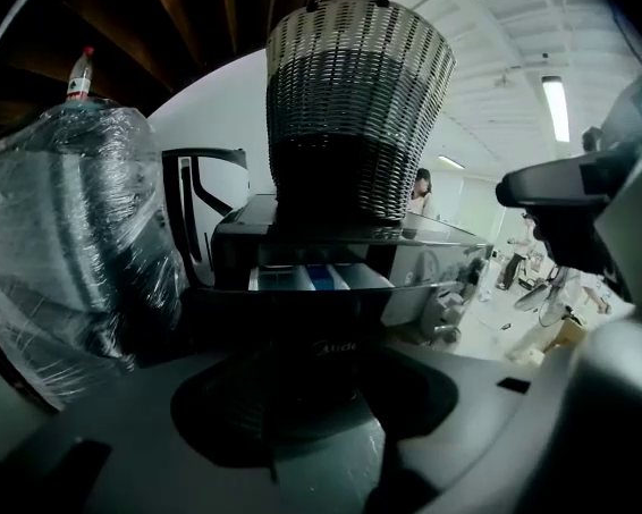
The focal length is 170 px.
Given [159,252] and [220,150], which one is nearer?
[159,252]

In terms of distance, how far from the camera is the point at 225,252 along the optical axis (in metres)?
0.170

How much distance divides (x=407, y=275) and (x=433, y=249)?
5.5cm

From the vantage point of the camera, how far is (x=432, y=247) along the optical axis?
0.720ft

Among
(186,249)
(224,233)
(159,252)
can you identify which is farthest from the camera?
(186,249)

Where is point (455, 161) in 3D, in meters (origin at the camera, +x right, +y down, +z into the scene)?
(3.742, -2.603, 3.673)

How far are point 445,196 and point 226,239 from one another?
5706 mm

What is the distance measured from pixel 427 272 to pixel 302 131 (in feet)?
1.002

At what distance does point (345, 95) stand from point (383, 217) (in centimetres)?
21.7

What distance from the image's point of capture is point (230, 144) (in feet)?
3.803

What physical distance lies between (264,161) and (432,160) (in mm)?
4307

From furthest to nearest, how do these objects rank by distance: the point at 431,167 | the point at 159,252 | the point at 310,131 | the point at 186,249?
1. the point at 431,167
2. the point at 186,249
3. the point at 159,252
4. the point at 310,131

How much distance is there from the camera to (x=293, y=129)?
25.8 cm

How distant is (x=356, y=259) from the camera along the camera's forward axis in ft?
0.705

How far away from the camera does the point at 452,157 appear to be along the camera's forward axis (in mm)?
3497

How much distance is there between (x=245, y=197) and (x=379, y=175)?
0.969 metres

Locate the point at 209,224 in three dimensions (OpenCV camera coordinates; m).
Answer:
(-0.656, -0.192, 0.885)

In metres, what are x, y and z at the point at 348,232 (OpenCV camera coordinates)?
(0.035, -0.031, 0.211)

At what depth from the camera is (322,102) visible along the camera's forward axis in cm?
21.8

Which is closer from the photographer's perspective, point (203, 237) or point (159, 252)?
point (159, 252)

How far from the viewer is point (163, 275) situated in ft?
1.448

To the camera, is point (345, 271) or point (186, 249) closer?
point (345, 271)

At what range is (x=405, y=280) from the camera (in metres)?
0.224
